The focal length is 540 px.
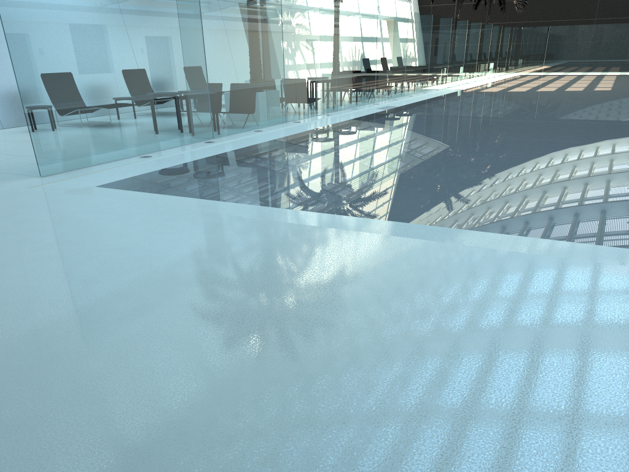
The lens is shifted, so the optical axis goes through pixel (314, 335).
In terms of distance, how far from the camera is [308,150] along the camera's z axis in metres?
9.27

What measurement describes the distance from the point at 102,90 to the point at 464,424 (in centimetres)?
796

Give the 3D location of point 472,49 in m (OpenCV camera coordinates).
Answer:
(7.83, -14.17, 26.53)

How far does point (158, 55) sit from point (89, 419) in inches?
325

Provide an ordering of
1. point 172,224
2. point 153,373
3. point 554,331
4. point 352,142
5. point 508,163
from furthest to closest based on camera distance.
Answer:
point 352,142, point 508,163, point 172,224, point 554,331, point 153,373

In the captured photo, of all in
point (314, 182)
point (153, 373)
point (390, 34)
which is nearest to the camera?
point (153, 373)

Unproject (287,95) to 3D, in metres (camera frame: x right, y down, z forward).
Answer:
(-0.62, -5.61, 12.52)

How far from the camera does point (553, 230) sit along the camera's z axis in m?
4.96

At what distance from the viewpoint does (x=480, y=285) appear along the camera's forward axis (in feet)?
12.2

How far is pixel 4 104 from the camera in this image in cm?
1275

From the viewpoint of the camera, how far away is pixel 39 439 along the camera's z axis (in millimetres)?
2307

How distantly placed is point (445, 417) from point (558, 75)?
36308 mm

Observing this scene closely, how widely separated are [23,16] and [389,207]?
5289 mm

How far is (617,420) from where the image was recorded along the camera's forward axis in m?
2.35

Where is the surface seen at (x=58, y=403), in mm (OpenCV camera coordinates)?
(-1217, 322, 2548)

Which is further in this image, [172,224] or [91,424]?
[172,224]

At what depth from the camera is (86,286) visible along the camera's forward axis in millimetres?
3853

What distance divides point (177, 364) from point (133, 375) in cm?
23

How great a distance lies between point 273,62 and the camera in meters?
11.8

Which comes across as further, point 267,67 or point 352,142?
point 267,67

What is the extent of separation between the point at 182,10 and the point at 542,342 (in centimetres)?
899

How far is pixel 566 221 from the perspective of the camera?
5.20 m

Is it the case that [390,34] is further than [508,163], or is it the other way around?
[390,34]
